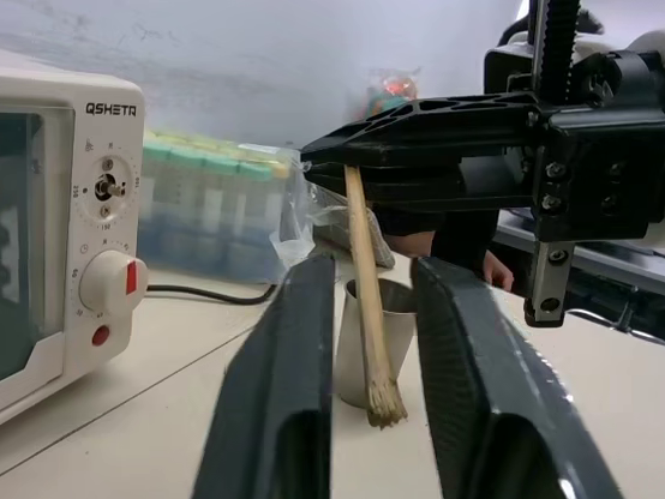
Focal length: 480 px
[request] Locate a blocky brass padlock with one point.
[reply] I'd need a view that shows the blocky brass padlock, and this one doesn't.
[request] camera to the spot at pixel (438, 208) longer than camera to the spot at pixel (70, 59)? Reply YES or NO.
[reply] NO
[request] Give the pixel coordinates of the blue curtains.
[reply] I don't see any blue curtains in this image.
